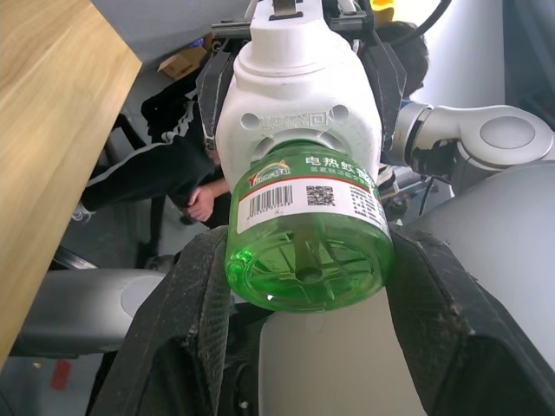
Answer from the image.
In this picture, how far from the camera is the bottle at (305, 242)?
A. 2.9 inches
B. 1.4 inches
A. 2.9 inches

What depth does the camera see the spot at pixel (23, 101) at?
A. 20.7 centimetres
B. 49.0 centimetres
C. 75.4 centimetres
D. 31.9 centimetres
D. 31.9 centimetres

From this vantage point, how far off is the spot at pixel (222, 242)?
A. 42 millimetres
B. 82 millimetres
B. 82 millimetres

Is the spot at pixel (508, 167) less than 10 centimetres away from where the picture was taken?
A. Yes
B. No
B. No

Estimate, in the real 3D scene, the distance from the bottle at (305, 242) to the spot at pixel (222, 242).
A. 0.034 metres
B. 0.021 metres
B. 0.021 metres

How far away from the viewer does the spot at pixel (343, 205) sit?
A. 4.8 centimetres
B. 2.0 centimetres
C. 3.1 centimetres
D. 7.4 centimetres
D. 7.4 centimetres

